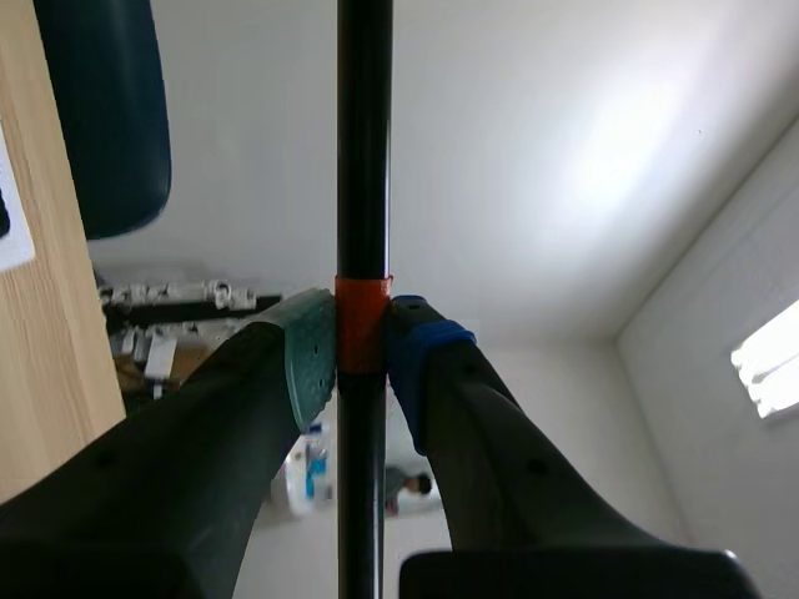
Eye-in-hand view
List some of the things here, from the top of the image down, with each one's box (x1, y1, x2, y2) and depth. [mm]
1. dark chair: [35, 0, 171, 240], 554 mm
2. white paper: [0, 121, 35, 272], 332 mm
3. ceiling light: [730, 302, 799, 418], 1927 mm

